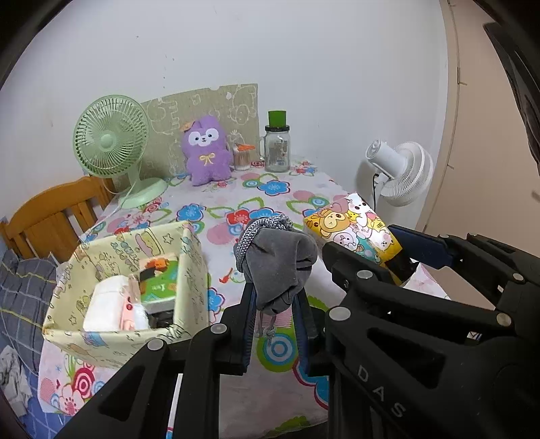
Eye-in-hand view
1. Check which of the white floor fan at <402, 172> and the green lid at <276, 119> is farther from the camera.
white floor fan
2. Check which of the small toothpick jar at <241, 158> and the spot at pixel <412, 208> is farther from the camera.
spot at pixel <412, 208>
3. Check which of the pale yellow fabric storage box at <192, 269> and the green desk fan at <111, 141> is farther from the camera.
green desk fan
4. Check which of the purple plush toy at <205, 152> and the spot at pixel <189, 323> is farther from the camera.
purple plush toy at <205, 152>
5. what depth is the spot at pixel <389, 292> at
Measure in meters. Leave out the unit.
0.066
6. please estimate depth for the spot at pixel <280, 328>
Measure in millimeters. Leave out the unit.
238
